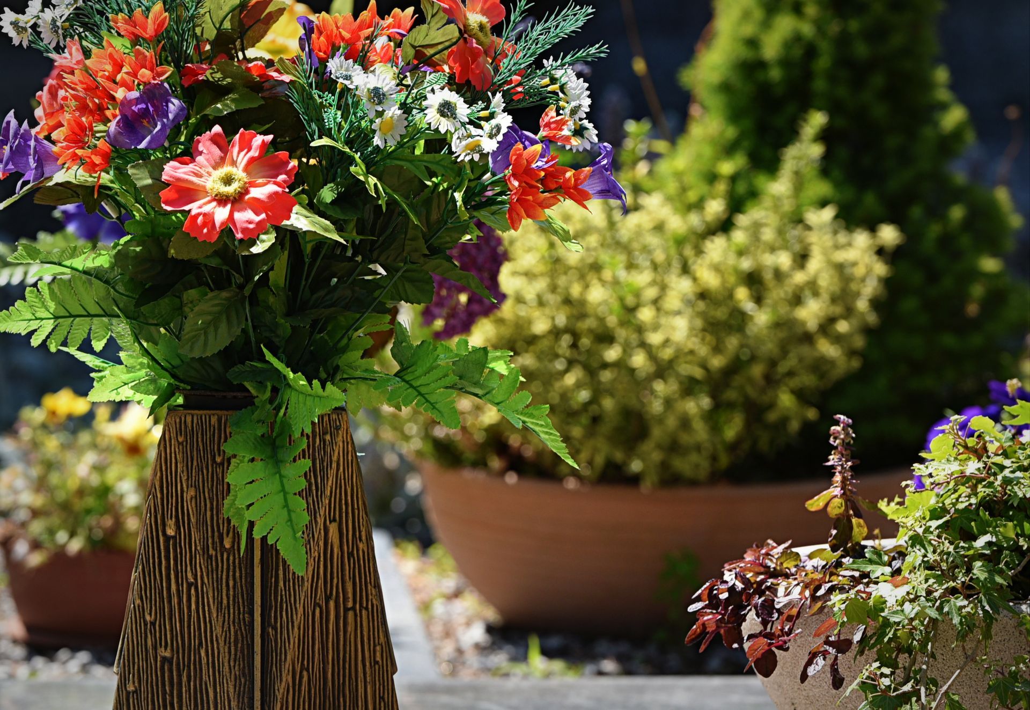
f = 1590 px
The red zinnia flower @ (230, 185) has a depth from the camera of 81 cm.
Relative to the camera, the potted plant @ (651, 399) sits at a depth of 146 cm.
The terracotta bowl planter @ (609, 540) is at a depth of 150 cm.
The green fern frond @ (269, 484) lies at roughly 83 cm from the camera.
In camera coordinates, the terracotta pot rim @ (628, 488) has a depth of 149 cm.
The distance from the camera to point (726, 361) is 147 cm.
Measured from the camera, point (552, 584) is 154 cm away.
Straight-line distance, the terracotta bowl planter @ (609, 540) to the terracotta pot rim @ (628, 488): 5 cm.
